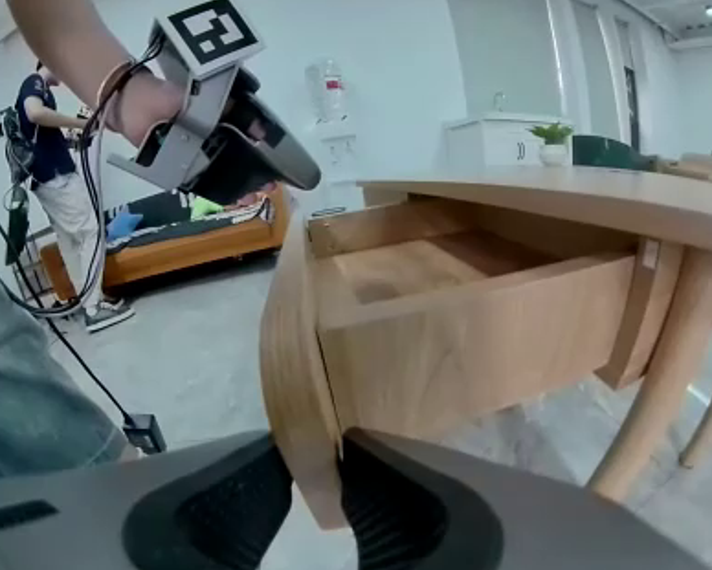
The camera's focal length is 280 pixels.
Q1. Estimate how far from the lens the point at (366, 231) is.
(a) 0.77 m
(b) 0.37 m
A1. b

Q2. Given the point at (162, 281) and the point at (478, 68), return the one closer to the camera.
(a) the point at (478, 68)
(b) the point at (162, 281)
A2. b

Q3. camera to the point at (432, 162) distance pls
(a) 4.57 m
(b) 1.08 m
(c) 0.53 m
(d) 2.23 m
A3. d

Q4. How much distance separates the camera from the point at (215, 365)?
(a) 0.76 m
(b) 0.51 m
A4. a

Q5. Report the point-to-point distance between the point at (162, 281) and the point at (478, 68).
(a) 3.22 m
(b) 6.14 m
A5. a

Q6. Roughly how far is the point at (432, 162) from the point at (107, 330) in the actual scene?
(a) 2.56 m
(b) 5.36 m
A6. a

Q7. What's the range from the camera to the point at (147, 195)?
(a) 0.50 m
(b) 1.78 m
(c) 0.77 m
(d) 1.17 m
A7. b

